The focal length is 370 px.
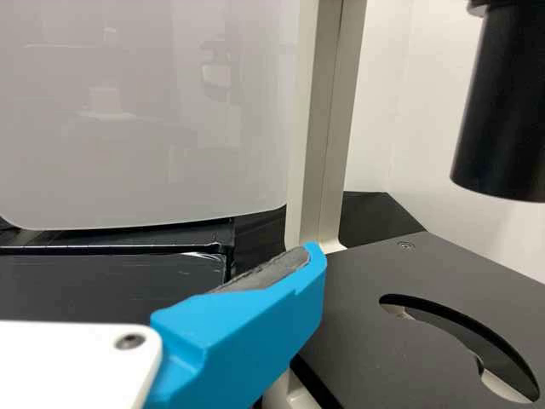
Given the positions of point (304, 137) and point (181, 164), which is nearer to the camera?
point (304, 137)

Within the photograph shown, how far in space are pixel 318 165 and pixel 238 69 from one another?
14.1 cm

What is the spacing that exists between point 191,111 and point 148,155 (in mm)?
55

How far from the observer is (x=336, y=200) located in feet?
0.809

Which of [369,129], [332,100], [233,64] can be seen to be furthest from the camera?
[369,129]

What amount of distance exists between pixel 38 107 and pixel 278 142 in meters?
0.202

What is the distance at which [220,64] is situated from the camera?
32.2cm

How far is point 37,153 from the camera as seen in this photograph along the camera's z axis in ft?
1.013

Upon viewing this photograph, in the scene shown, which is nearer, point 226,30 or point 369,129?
point 226,30

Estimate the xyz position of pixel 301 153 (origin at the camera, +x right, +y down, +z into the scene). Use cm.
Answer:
(2.1, -3.3, 24.1)

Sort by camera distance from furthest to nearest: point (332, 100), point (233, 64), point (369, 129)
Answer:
1. point (369, 129)
2. point (233, 64)
3. point (332, 100)

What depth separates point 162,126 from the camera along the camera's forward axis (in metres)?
0.325

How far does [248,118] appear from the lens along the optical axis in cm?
34.2

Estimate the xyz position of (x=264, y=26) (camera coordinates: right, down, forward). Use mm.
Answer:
(-4, -154, 322)

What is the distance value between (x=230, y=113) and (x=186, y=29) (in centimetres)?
7.6

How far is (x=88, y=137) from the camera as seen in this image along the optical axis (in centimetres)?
31.4

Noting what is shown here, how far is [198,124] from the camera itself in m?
0.333

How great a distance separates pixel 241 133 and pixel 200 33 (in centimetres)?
8.9

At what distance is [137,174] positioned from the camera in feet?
1.101

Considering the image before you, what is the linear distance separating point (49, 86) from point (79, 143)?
4.8 centimetres

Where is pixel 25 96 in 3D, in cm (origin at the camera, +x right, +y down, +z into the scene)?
(-19.2, -8.6, 29.5)

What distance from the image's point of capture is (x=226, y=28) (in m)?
0.314

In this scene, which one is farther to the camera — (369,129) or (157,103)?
(369,129)
